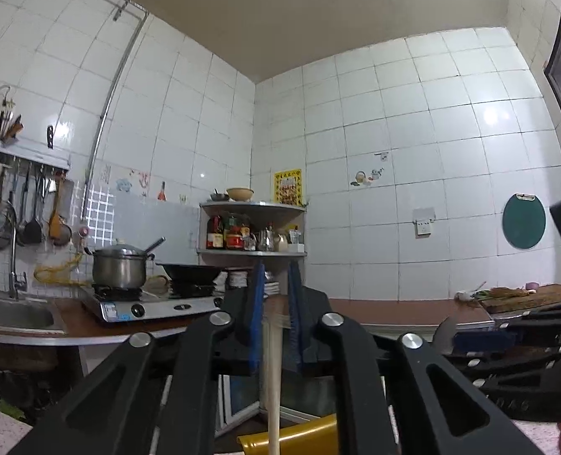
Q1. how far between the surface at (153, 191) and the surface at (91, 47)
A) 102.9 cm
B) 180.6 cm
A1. A

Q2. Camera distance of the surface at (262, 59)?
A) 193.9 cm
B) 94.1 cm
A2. A

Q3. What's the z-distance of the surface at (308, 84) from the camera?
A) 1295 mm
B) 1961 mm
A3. B

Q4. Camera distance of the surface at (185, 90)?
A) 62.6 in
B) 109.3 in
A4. A

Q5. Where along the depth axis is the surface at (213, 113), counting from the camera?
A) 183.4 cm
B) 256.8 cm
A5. A

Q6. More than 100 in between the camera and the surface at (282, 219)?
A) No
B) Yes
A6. A

